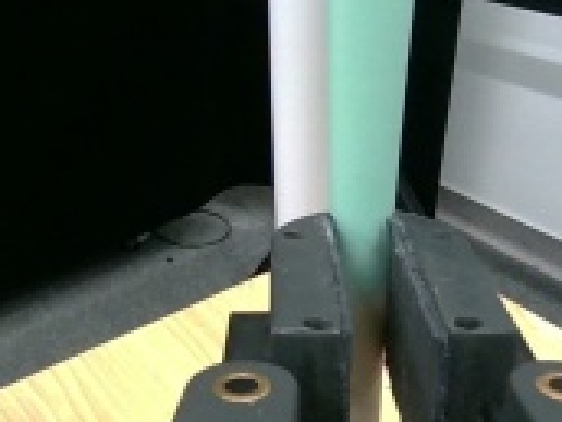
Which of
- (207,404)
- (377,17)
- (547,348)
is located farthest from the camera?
(547,348)

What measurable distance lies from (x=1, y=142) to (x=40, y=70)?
0.157 meters

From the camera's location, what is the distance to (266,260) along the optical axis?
1716 millimetres

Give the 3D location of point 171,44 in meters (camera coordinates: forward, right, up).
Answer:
(1.519, -0.232, 0.352)

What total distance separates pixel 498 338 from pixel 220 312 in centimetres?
54.7

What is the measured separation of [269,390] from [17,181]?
1.451 metres

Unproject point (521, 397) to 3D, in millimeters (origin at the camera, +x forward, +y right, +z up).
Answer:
(67, 23, -18)

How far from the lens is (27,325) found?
4.981ft

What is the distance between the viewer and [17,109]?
1363 mm

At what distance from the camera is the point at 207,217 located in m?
1.891

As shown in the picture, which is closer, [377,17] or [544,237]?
[377,17]

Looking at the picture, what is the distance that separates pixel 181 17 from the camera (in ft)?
4.950

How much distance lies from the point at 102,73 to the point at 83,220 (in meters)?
0.324

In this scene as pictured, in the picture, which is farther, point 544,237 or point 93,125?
point 544,237

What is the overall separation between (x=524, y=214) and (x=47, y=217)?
1.082 meters

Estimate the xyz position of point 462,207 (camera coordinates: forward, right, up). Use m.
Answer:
(1.805, 0.463, 0.008)

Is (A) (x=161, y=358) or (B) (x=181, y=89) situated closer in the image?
(A) (x=161, y=358)

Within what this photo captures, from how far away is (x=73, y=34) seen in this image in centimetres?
137.7

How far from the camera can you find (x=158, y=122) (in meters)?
1.573

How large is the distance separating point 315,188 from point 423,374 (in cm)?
8.8

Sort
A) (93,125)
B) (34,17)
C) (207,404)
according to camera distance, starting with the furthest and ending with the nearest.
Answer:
(93,125)
(34,17)
(207,404)

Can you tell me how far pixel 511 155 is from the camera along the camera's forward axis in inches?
65.15

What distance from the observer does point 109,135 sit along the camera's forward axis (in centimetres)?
150.8
